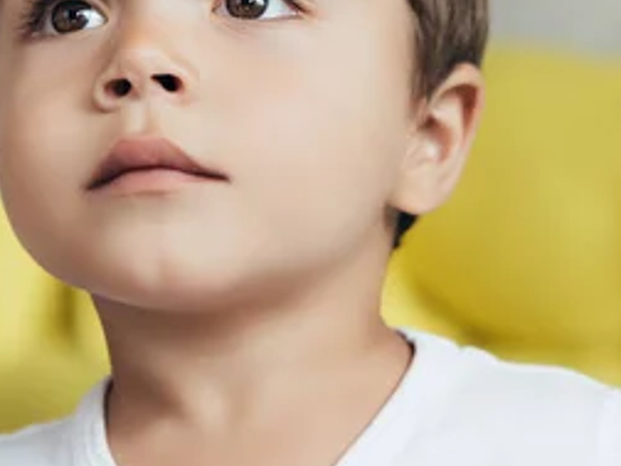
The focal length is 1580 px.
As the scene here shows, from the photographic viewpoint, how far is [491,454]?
605 mm

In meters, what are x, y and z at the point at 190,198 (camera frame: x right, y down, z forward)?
(-0.04, -0.01, 0.54)

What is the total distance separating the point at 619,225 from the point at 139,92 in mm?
1483

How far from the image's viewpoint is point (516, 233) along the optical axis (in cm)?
197

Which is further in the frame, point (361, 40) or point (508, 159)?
point (508, 159)

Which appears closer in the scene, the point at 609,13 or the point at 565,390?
the point at 565,390

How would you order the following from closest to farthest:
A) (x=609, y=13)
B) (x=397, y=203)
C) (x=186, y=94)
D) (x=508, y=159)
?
(x=186, y=94) < (x=397, y=203) < (x=508, y=159) < (x=609, y=13)

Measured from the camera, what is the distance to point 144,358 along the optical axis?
61cm

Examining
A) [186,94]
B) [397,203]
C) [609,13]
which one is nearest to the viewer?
[186,94]

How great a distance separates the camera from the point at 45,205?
22.2 inches

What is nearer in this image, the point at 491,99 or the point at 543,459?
the point at 543,459

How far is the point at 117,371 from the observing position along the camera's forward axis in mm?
644

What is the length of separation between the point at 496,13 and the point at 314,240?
2.03m

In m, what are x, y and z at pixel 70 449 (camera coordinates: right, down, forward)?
(-0.09, 0.09, 0.64)

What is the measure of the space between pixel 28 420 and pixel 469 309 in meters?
0.57

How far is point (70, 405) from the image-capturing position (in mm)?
1735

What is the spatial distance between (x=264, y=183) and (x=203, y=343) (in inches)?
3.2

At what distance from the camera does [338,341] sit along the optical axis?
0.62m

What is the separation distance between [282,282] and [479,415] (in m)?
0.10

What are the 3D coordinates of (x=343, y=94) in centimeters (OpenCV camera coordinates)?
(1, -5, 57)

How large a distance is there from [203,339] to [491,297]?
4.60ft

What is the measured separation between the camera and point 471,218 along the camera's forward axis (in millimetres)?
2015

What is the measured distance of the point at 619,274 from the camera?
6.35 ft
